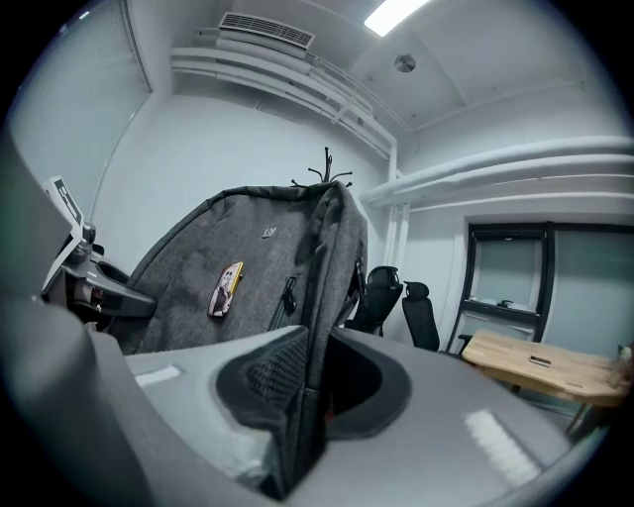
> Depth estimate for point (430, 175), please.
Roughly 108.6 cm
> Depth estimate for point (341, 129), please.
Roughly 179.7 cm
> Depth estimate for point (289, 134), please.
Roughly 146.9 cm
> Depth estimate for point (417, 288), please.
Roughly 119.0 cm
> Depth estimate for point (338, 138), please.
Roughly 177.6 cm
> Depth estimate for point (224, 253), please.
Roughly 18.1 cm
